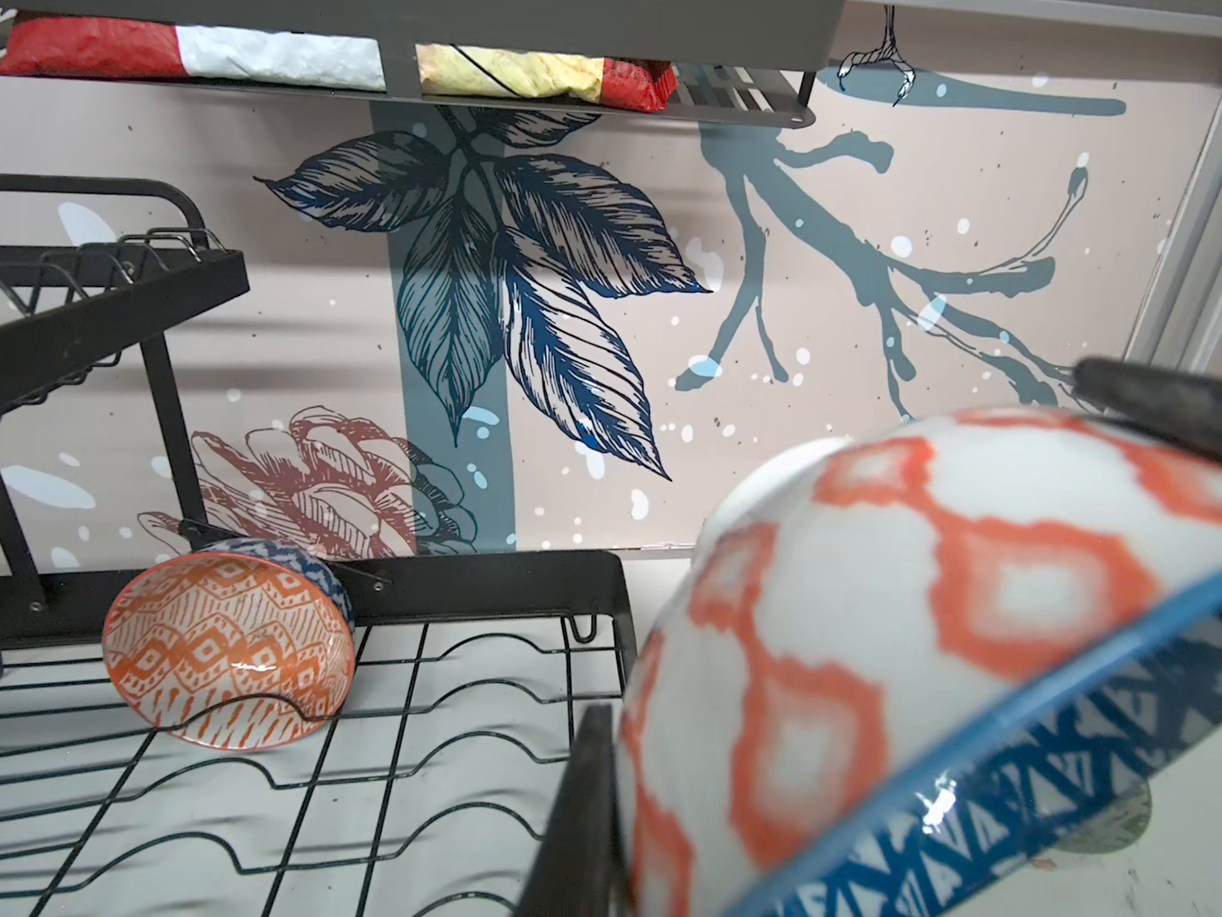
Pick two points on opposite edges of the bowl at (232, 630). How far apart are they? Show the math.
Physical size ~ 11.1 cm
Opposite edges: (224, 540), (233, 750)
Apparent size = sqrt((233 - 224)**2 + (750 - 540)**2) = 210 px
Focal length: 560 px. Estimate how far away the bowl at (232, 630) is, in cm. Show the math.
Distance = focal length * physical size / apparent size = 560 * 11.1 / 210 = 29.6 cm
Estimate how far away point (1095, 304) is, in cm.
49.1
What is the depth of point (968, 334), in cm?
49.4
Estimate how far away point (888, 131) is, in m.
0.427
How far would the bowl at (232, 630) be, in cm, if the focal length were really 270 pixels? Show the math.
Distance = focal length * physical size / apparent size = 270 * 11.1 / 210 = 14.3 cm
